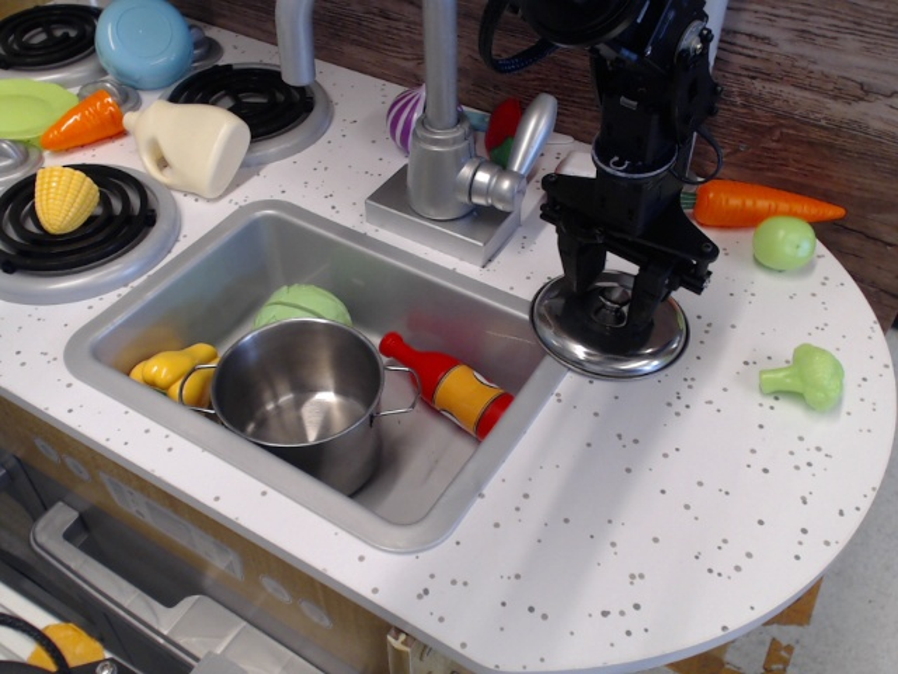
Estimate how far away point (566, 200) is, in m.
0.455
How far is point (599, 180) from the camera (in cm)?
42.3
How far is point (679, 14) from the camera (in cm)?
32.9
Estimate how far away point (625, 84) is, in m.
0.383
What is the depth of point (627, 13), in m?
0.284
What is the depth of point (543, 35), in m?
0.299
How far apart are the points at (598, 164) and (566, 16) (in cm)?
12.6
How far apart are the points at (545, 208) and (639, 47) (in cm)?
15.7
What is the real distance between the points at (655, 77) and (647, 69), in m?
0.012
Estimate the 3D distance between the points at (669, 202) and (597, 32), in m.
0.174
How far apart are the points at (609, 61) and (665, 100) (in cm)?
4.0
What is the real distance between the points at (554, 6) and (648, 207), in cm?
15.5
